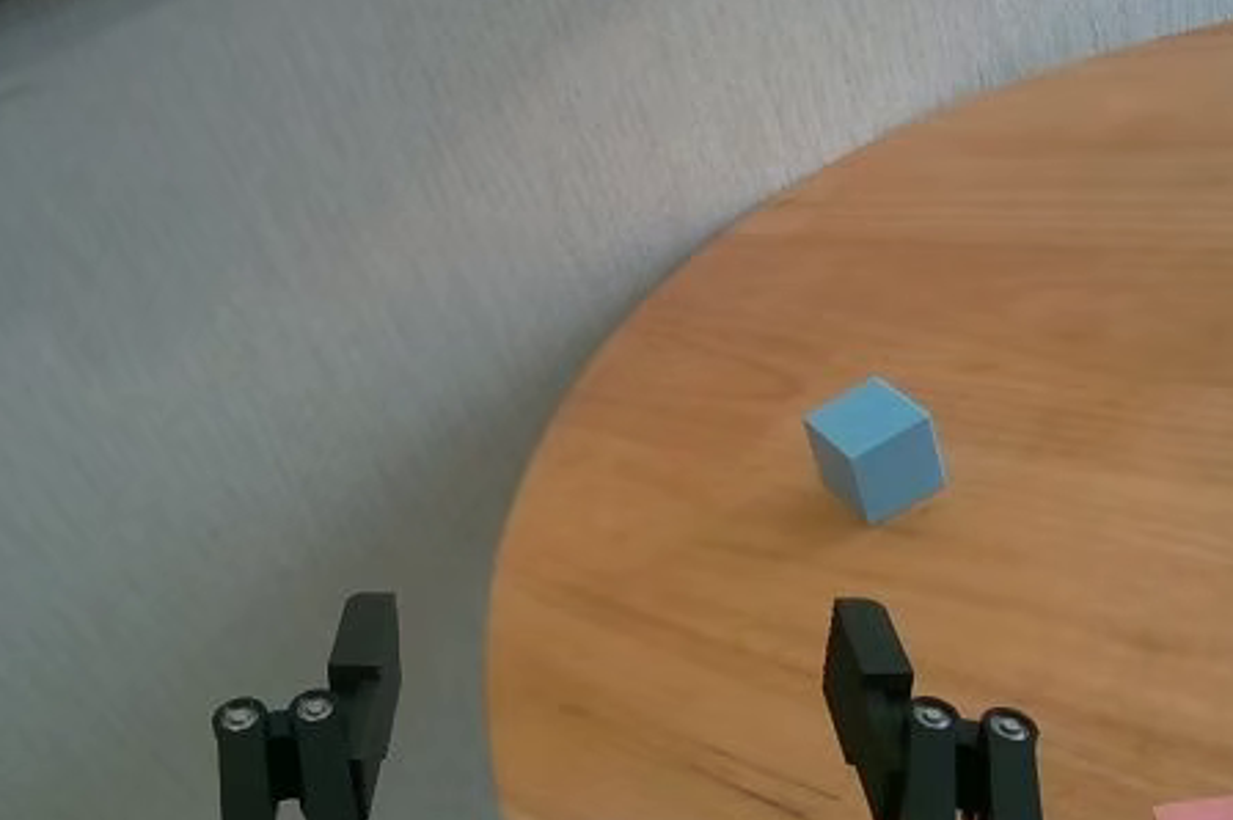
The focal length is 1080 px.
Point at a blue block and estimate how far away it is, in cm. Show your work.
Location: (873, 441)
Edge pixels: (847, 391), (905, 506)
Span in the image = sqrt((905 - 847)**2 + (506 - 391)**2) = 129 px
Real span ~ 4.2 cm
Depth = focal length * real span / span in the image = 1080 * 4.2 / 129 = 35.2 cm
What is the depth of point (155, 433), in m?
0.506
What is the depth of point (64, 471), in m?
0.497
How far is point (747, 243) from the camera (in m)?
0.535
